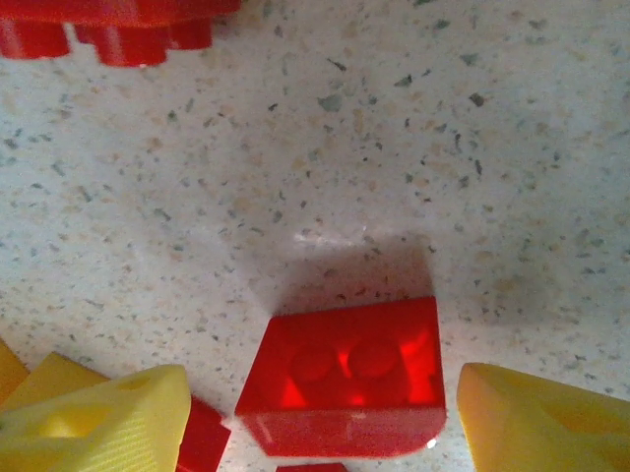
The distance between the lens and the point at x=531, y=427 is 0.06 m.
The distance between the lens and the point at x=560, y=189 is 0.08 m.
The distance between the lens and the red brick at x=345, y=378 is 0.09 m.
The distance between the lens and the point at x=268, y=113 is 0.08 m.
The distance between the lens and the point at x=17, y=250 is 0.12 m.
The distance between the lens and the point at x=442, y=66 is 0.07 m.
